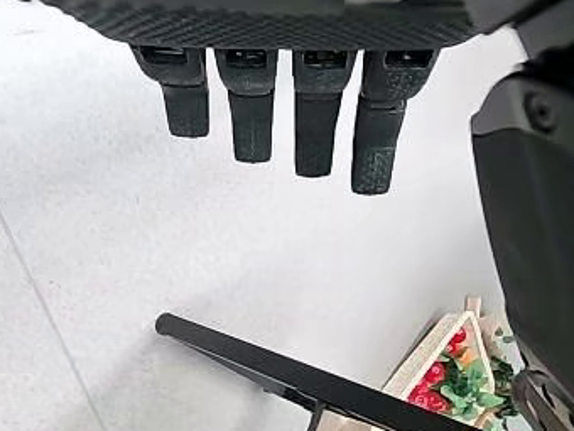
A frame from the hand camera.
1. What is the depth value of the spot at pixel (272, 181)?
92.3 centimeters
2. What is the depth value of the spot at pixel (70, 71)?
63.8 centimeters
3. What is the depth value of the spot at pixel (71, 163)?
65.1 centimeters
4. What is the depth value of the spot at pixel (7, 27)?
58.2 centimeters
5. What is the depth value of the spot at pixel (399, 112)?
14.6 centimeters
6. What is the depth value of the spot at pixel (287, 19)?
7.9 centimeters
